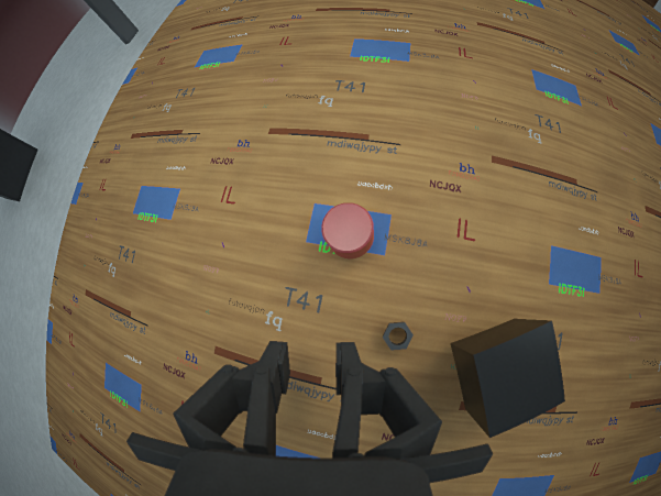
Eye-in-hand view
Input: Quick one: depth of the nut at <404, 342>?
Output: 6.4 inches.
Input: Check if the point at <74, 133> is closer to camera than the cylinder at <348, 230>. (yes/no)
Output: No.
Input: How far off is the point at <233, 84> from whoever took this picture?
Output: 9.3 inches.
Input: Depth comparison between the point at <429, 84> and the block at <509, 373>: which is farther?
Output: The point at <429, 84>.
Input: Quick one: the point at <385, 212> or the point at <357, 29>, which is farther out from the camera?
Output: The point at <357, 29>.
Input: Out of the point at <616, 108> and the point at <43, 163>, which one is the farther away?
Output: The point at <43, 163>.
Input: The nut at <404, 342> and the block at <509, 373>: distance?
Output: 2.6 inches.
